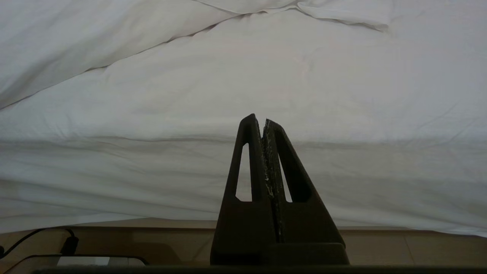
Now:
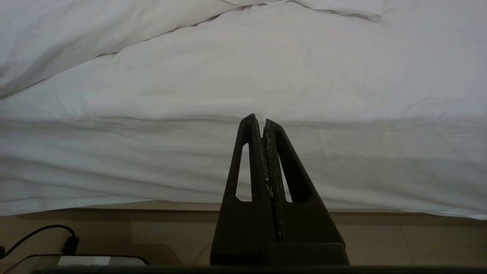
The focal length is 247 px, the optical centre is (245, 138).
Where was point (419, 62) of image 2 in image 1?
[430, 77]
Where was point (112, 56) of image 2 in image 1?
[101, 71]
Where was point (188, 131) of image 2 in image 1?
[184, 151]
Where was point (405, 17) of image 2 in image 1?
[413, 26]
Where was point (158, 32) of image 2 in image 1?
[151, 44]
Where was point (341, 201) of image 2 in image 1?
[345, 220]
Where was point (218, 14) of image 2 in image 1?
[216, 23]
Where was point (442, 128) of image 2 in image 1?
[456, 149]
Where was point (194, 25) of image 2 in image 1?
[191, 35]
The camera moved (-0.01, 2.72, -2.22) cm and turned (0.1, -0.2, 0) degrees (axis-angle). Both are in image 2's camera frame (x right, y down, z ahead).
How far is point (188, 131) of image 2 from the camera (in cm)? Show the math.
In image 1: (184, 151)
Lens distortion: small
With the camera's turn undone = (184, 151) rotated by (-0.1, 0.2, 0) degrees = (185, 151)
Disparity in y = 151 - 131 = 20 px
Pixels from centre = 151 - 138 = 13 px
Depth = (focal length * move down - pixels from centre * move ahead) / disparity = (247 * 2.72 - 13 * (-2.22)) / 20 = (671.84 - (-28.86)) / 20 = 700.7 / 20 = 35.0 cm
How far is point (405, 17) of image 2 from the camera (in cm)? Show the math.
In image 1: (413, 26)
Lens distortion: small
With the camera's turn undone = (413, 26) rotated by (-0.1, 0.2, 0) degrees = (414, 26)
Disparity in x = 414 - 405 = 9 px, too small to triangulate
Depth: about 42.9 cm
